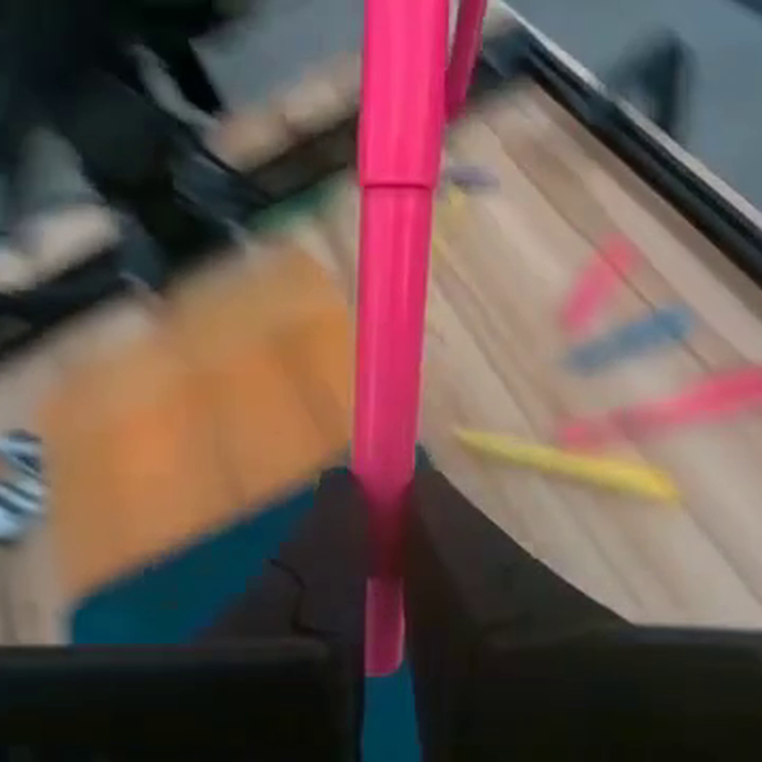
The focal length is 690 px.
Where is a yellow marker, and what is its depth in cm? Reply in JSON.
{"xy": [621, 475], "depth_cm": 42.4}
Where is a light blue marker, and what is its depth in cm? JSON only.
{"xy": [659, 329], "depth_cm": 46.7}
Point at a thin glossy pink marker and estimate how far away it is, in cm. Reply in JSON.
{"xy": [405, 102], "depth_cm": 8.3}
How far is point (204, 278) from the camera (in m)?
0.645
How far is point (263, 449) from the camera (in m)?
0.525
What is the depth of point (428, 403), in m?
0.501
